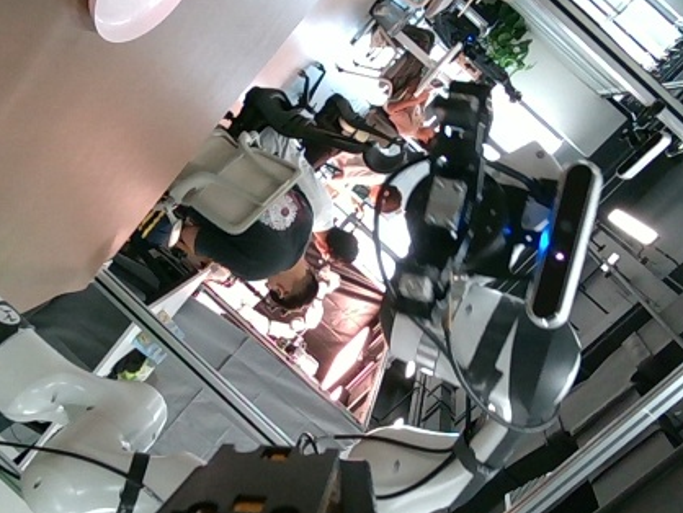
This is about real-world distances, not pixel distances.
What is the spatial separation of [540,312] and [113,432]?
65.1 centimetres

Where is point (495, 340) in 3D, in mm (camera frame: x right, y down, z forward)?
(115, 63, 476)

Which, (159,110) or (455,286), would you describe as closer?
(455,286)

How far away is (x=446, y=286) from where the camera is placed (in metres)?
0.490

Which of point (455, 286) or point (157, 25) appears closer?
point (455, 286)

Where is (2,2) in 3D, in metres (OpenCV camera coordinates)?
(-0.331, -0.248, 0.602)

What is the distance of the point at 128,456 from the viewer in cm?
84.7

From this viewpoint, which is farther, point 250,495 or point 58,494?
point 58,494

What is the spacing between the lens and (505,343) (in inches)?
18.66

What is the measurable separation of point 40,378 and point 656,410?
3.952 ft

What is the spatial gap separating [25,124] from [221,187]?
1.683 metres

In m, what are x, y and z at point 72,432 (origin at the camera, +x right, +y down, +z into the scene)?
(-0.374, 0.245, 0.865)

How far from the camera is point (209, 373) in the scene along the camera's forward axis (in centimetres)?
162.2

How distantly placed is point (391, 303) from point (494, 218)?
10.4cm

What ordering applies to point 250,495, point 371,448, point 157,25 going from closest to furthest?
point 250,495
point 371,448
point 157,25

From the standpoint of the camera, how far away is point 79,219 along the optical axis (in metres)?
1.200

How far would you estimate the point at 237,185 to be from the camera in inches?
98.19

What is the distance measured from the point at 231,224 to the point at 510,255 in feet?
6.606

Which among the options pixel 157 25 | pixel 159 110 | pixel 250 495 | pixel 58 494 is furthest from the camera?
pixel 159 110

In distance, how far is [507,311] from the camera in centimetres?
47.6

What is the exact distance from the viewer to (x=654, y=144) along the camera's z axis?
121.3 cm

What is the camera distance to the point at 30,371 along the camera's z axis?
866 mm

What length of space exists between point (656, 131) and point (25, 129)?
1118 mm
